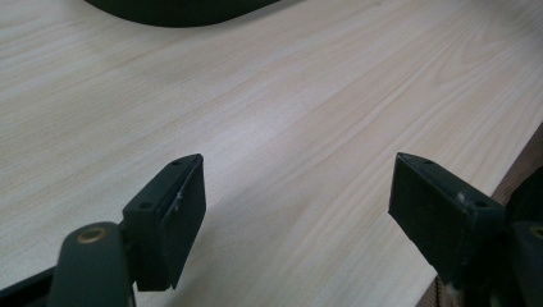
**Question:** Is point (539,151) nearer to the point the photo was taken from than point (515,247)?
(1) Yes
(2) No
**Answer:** 2

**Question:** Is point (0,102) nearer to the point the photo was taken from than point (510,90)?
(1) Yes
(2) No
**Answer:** 1

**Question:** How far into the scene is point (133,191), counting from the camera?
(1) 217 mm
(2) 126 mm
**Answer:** 2

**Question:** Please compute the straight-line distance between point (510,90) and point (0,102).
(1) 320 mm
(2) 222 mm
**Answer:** 1

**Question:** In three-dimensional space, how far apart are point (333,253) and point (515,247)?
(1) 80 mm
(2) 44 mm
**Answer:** 1

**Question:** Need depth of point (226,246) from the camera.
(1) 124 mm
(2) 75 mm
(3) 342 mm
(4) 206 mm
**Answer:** 1

